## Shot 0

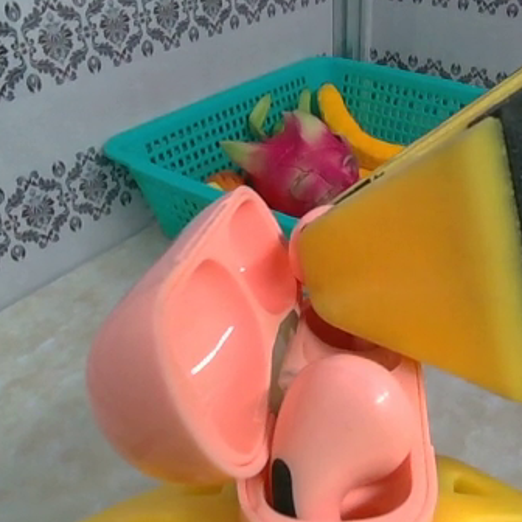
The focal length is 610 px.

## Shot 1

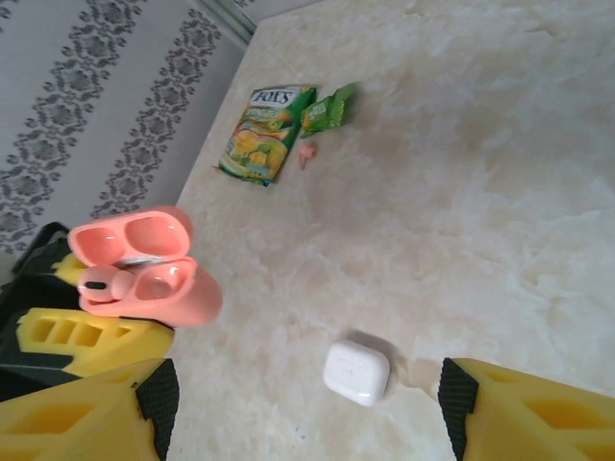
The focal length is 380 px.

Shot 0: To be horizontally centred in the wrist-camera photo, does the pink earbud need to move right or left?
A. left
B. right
A
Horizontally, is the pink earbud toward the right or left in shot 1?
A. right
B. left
B
